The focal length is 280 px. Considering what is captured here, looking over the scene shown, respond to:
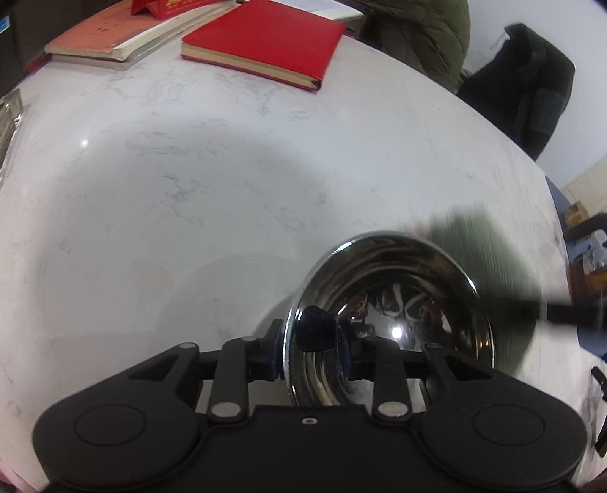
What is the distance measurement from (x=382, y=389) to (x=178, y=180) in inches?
7.63

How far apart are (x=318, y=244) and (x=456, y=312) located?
10.7 centimetres

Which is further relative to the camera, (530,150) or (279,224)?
(530,150)

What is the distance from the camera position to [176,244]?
0.173 m

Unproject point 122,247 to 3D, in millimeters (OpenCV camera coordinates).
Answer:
(-125, -9, 160)

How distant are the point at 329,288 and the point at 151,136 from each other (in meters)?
0.194

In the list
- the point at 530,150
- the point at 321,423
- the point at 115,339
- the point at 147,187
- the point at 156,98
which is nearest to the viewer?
the point at 321,423

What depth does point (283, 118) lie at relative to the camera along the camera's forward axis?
24.7cm

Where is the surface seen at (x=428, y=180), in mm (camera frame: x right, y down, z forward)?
(128, -86, 277)

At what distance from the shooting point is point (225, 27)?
10.12 inches

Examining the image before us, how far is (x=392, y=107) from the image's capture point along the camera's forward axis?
0.317m

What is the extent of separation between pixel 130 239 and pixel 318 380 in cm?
14.9

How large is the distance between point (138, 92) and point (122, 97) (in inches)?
0.70

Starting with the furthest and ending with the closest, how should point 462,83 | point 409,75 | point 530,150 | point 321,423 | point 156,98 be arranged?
point 462,83, point 530,150, point 409,75, point 156,98, point 321,423

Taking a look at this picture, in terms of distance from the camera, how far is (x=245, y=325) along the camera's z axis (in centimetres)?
16.8

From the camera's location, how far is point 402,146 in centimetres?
28.5

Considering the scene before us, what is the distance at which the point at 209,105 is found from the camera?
0.227m

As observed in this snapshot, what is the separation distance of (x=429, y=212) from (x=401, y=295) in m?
0.129

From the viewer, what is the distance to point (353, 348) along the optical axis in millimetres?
107

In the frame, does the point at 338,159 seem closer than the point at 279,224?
No

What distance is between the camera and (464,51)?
2.321ft

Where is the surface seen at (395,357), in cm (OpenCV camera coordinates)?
(2.9, 3.3, 8.9)
